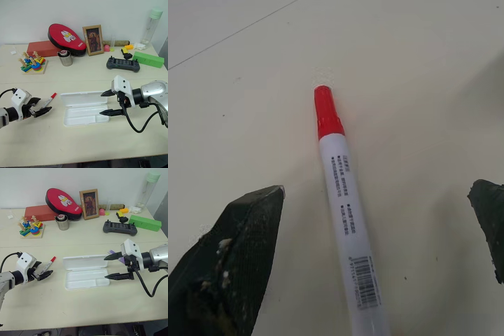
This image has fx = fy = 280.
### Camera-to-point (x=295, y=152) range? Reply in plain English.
It's 15.0cm away.

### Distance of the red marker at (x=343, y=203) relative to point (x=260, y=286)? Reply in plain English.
5.2cm

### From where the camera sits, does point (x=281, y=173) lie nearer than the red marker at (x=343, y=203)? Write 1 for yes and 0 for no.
0

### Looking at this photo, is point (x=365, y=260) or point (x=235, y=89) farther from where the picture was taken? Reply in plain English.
Farther: point (x=235, y=89)

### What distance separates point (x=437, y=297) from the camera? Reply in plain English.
Maybe 10.9cm.

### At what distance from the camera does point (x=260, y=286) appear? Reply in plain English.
About 7.9cm from the camera.

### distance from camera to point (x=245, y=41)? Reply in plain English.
Close to 19.5cm.

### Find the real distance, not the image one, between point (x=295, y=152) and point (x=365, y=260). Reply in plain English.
Best guess: 6.8cm.

